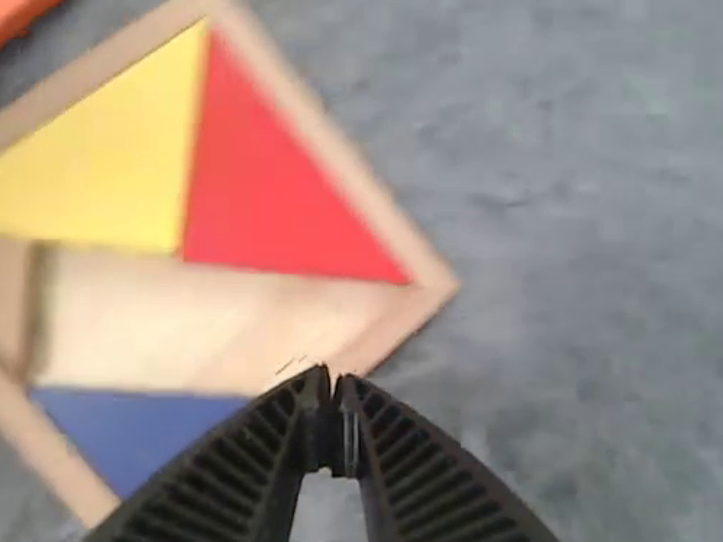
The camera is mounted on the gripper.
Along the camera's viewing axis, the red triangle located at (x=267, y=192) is 0.195 meters out.
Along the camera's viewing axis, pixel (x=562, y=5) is 0.233 meters out.
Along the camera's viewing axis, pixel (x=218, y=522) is 0.091 meters out.
